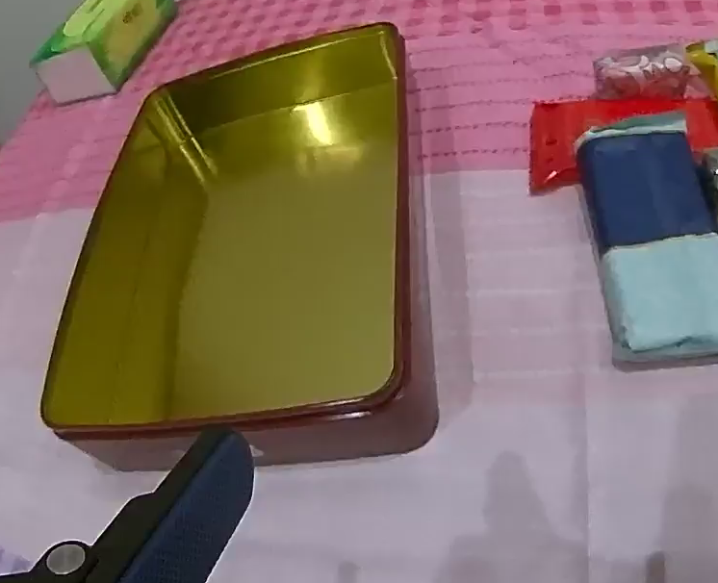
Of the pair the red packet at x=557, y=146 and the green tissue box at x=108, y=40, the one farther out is the green tissue box.
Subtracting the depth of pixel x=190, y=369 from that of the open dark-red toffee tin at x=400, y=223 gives -0.060 metres.
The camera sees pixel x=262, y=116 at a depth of 0.376 metres.
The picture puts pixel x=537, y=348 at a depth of 0.233 metres.
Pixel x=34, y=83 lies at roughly 0.716 metres from the camera.
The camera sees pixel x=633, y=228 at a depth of 0.223 metres.
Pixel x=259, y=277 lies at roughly 0.305 metres from the camera.
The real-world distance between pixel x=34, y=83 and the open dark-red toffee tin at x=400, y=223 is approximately 0.739 metres.
